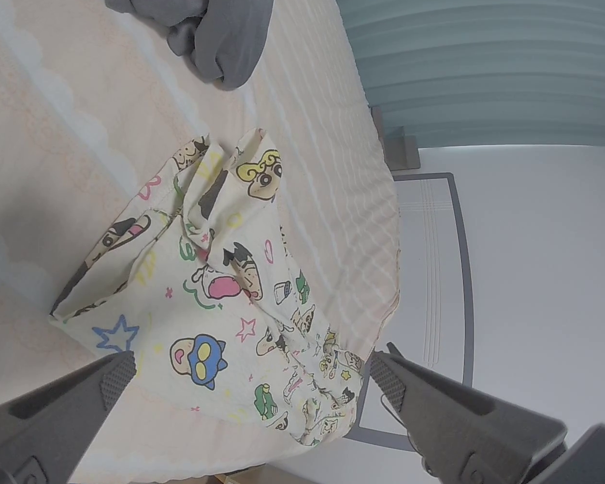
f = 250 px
The distance from the camera to the point at <103, 323> comes out to 8.9 cm.
The point at <315, 58> appears at a camera distance of 45.6 cm.
The depth of the point at <345, 454> is 83.2 cm.
Between the point at <298, 321> and the point at <427, 345>, the lens is nearest to the point at <298, 321>.
The estimated depth of the point at <257, 14> from the camera is 14.3 cm.
The camera sees the point at <251, 208> at a depth of 16.6 cm.
